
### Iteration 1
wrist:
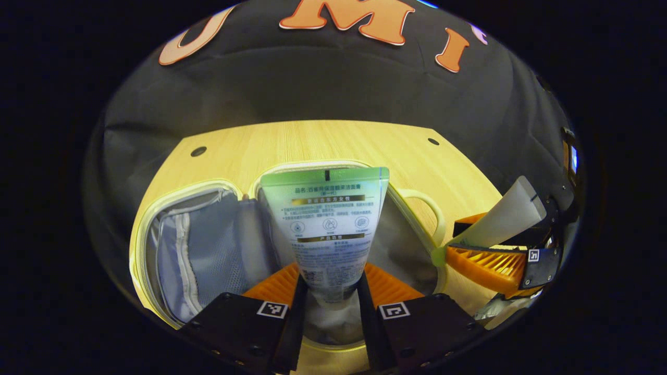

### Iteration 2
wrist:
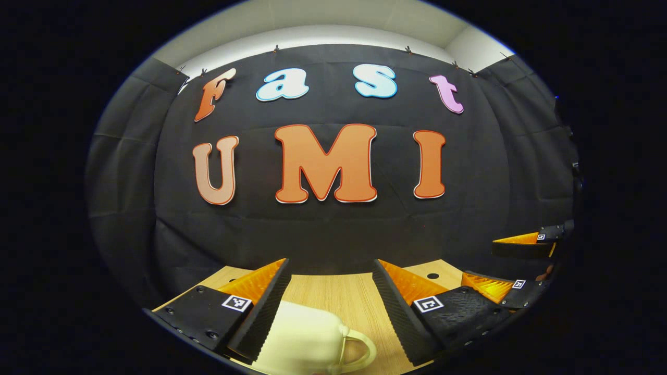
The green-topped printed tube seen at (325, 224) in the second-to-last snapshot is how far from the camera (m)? approx. 0.074 metres
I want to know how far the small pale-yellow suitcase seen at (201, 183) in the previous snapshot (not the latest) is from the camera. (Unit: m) approx. 0.230 metres
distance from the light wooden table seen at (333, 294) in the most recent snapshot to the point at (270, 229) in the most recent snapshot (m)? approx. 0.394 metres
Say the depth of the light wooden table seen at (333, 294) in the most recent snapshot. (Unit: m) approx. 0.538 metres
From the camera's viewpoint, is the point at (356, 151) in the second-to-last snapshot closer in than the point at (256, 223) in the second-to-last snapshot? no
